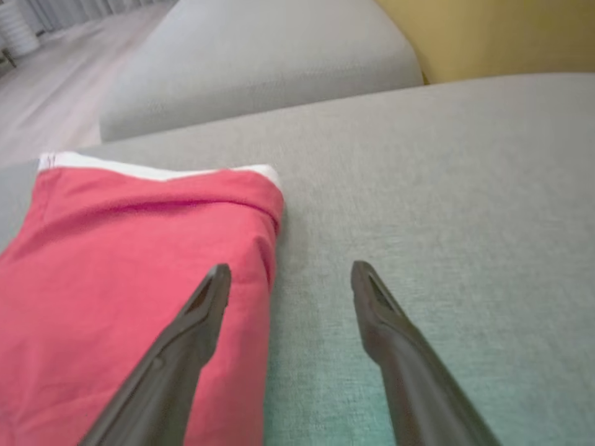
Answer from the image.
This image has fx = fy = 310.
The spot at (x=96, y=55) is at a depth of 208 cm.
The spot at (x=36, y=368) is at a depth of 10 cm.
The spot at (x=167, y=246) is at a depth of 14 cm.
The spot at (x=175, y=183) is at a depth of 16 cm.
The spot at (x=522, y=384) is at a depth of 12 cm.
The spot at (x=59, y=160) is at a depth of 20 cm.
